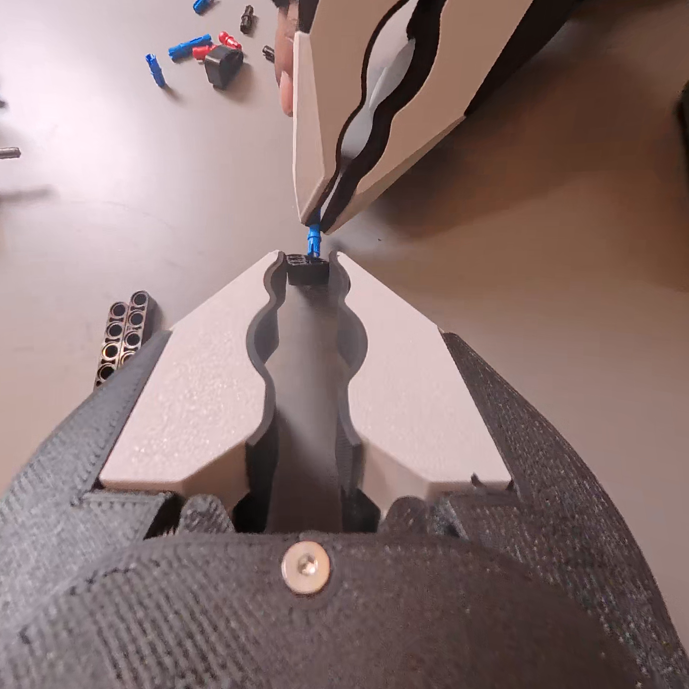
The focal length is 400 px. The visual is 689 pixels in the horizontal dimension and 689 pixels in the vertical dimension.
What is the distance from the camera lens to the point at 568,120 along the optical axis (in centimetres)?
19.4

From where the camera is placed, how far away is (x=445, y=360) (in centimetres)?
9.1

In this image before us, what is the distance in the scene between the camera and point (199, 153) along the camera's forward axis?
174 mm

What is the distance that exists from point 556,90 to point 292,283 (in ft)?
0.566

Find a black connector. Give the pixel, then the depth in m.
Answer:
[307,267], 0.143 m

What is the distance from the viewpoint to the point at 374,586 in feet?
0.175

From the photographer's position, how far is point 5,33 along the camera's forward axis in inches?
7.15

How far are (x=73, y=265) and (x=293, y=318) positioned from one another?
0.097 meters

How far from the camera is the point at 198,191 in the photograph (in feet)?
0.556

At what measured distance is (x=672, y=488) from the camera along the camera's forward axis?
15.7 cm

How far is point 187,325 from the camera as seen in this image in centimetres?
9.4

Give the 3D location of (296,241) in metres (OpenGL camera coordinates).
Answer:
(-0.021, 0.046, -0.168)

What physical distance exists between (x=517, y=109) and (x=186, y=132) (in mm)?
164

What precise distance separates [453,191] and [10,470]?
20.8cm

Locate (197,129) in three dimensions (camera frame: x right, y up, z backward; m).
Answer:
(-0.072, 0.106, -0.177)

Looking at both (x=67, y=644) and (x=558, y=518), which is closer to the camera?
(x=67, y=644)
